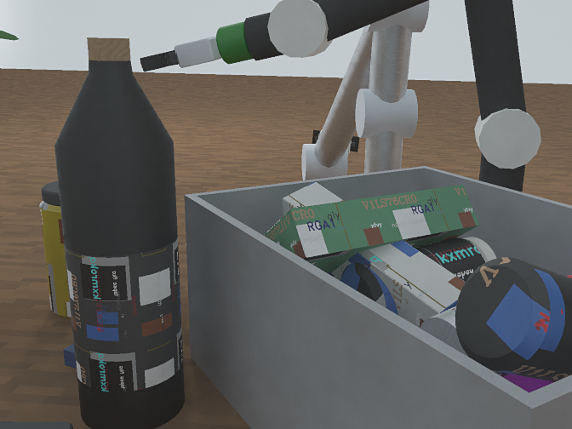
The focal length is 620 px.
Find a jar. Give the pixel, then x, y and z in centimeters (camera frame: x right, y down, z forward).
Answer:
(546,321), at (13.0, 5.4, 30.2)

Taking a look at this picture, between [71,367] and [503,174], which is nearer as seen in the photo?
[71,367]

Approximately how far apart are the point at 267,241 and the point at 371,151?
0.594 meters

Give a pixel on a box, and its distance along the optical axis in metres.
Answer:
(373, 224), 0.494 metres

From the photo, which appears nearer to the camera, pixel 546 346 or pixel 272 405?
pixel 546 346

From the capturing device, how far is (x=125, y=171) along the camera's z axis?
45.1cm

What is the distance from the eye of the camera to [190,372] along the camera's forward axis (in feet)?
1.975

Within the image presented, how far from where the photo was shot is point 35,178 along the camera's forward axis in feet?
4.560

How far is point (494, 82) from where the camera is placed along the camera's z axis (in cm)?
73.8

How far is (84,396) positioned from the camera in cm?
51.3

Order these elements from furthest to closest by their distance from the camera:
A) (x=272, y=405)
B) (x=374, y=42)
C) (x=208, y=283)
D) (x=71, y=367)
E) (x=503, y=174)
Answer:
1. (x=374, y=42)
2. (x=503, y=174)
3. (x=71, y=367)
4. (x=208, y=283)
5. (x=272, y=405)

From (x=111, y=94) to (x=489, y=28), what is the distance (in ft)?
1.561

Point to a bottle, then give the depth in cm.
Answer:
(121, 248), 46.5 cm

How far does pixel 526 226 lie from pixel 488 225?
1.96 inches

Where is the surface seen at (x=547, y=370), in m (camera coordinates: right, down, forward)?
(0.139, 0.083, 0.321)

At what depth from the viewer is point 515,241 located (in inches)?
24.03

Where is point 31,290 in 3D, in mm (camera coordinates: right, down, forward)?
(-319, 96, 792)

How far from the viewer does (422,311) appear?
455mm

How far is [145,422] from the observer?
0.511 m

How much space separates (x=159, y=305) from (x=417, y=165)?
1184 mm
